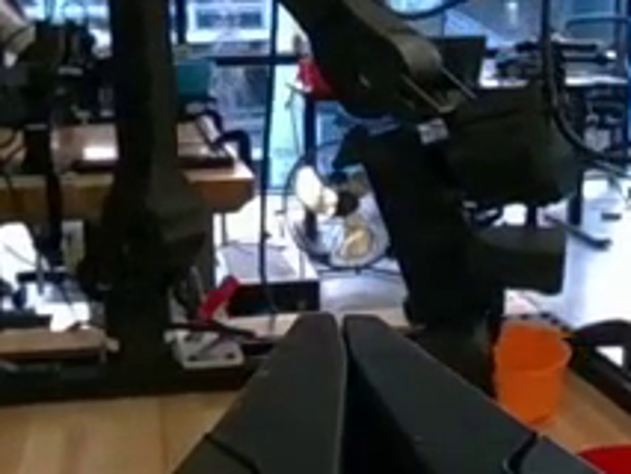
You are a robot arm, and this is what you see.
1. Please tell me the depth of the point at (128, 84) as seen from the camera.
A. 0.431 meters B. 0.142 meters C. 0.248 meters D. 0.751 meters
D. 0.751 meters
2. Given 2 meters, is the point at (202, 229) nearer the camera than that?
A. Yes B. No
A. Yes
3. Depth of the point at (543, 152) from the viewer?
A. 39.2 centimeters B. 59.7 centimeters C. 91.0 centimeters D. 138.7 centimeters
B. 59.7 centimeters
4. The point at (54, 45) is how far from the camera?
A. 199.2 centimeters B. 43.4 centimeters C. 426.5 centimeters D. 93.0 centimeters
A. 199.2 centimeters
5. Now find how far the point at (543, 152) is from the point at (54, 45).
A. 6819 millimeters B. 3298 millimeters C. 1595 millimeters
C. 1595 millimeters
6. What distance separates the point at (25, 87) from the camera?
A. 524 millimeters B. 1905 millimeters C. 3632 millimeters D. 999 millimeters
B. 1905 millimeters
